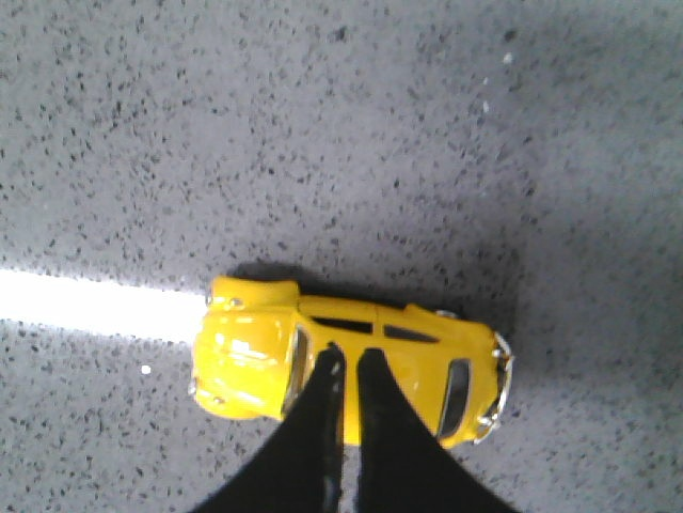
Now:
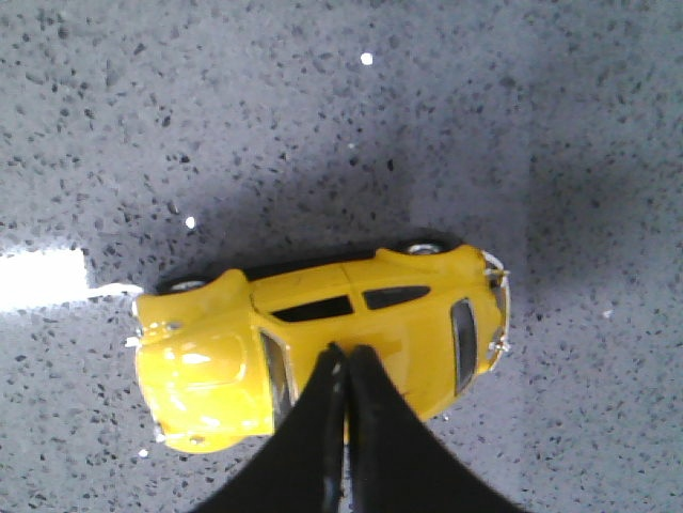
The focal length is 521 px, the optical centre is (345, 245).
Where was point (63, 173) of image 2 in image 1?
[447, 210]
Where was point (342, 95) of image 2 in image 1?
[663, 197]
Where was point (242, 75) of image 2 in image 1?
[592, 168]
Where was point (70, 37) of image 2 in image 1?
[483, 121]
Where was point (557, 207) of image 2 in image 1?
out of view
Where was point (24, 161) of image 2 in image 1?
[425, 197]
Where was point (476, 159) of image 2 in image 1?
out of view
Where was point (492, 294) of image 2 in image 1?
moved
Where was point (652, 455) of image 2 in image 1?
out of view
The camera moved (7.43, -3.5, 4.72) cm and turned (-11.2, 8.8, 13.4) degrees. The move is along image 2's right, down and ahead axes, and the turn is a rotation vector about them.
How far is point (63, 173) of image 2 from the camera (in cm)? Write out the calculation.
In image 1: (447, 210)
Lens distortion: small
Without the rotation = (447, 210) rotated by (11.2, -8.8, -13.4) degrees = (345, 93)
Disparity in x = 345 - 63 = 282 px
Pixels from centre = 345 - 345 = 0 px
Depth = (focal length × move right - pixels from centre × move ahead) / disparity = (521 × 7.43 - 0 × 4.72) / 282 = (3871.03 - 0) / 282 = 3871.03 / 282 = 13.7 cm
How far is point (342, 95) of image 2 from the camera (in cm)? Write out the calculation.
In image 1: (663, 197)
Lens distortion: small
Without the rotation = (663, 197) rotated by (11.2, -8.8, -13.4) degrees = (544, 37)
Disparity in x = 544 - 342 = 202 px
Pixels from centre = 544 - 345 = 199 px
Depth = (focal length × move right - pixels from centre × move ahead) / disparity = (521 × 7.43 - 199 × 4.72) / 202 = (3871.03 - 939.28) / 202 = 2931.75 / 202 = 14.5 cm
